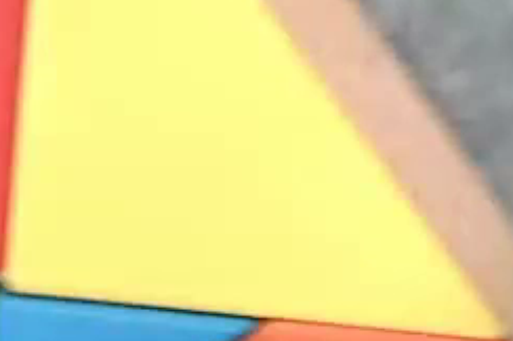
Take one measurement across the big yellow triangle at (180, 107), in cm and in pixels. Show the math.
Real span ≈ 4.4 cm
Opposite edges: (10, 232), (283, 32)
Apparent span = √((283 - 10)² + (232 - 32)²) = 338 px
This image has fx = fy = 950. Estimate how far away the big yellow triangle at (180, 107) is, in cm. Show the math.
Depth = focal length × real span / apparent span = 950 × 4.4 / 338 = 12.4 cm
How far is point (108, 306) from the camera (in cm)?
12.6
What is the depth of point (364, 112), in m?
0.128
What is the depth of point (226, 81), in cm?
12.3
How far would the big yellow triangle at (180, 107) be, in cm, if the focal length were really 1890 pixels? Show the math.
Depth = focal length × real span / apparent span = 1890 × 4.4 / 338 = 24.6 cm
